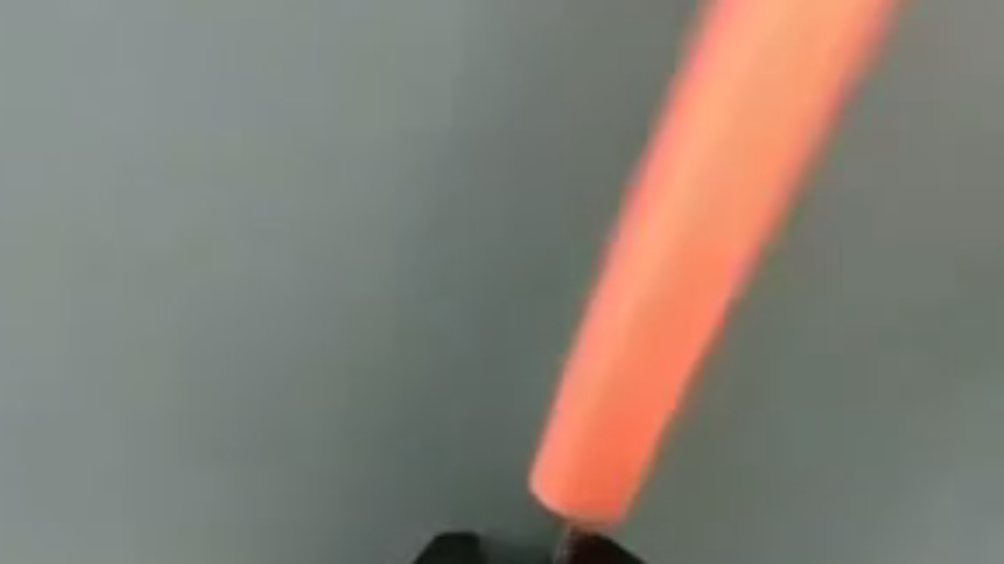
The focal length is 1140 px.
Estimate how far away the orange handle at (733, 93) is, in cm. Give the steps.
Real size ~ 1.2 cm
Edges: (685, 67), (820, 141)
Size in the image = sqrt((820 - 685)**2 + (141 - 67)**2) = 154 px
Depth = focal length * real size / size in the image = 1140 * 1.2 / 154 = 8.9 cm
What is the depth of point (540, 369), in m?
0.101
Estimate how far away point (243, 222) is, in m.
0.099
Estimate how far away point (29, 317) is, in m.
0.103
